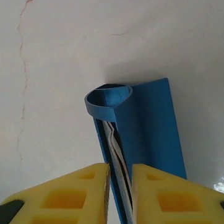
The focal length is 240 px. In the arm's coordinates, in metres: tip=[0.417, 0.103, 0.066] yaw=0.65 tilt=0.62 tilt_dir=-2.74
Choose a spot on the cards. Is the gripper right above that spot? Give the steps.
Cards: pixel (119, 146)
Where the gripper would land: (168, 130)
Gap right in the image: about -0.010 m
Gap up in the image: about 0.001 m
Image right, in the arm's axes = (cos(yaw), sin(yaw)) = (cos(0.65), sin(0.65)) = (0.796, 0.605)
Image up, in the arm's axes = (-sin(yaw), cos(yaw)) = (-0.605, 0.796)
Move = gap right * image right + gap up * image up = -0.010 * (0.796, 0.605) + 0.001 * (-0.605, 0.796) = (-0.009, -0.005) m
Goal = tip + move = (0.417, 0.103) + (-0.009, -0.005) = (0.408, 0.098) m
Length of the move = sqrt((-0.009)^2 + (-0.005)^2) = 0.010 m
Lined up (within 0.02 m)? 0.010 < 0.02, so yes
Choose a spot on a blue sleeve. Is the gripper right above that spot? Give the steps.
Blue sleeve: pixel (153, 125)
Where the gripper would land: (168, 130)
Gap right in the image: about -0.007 m
Gap up in the image: about 0.003 m
Image right, in the arm's axes = (cos(yaw), sin(yaw)) = (cos(0.65), sin(0.65)) = (0.796, 0.605)
Image up, in the arm's axes = (-sin(yaw), cos(yaw)) = (-0.605, 0.796)
Move = gap right * image right + gap up * image up = -0.007 * (0.796, 0.605) + 0.003 * (-0.605, 0.796) = (-0.007, -0.002) m
Goal = tip + move = (0.417, 0.103) + (-0.007, -0.002) = (0.410, 0.101) m
Length of the move = sqrt((-0.007)^2 + (-0.002)^2) = 0.007 m
Lined up (within 0.02 m)? 0.007 < 0.02, so yes
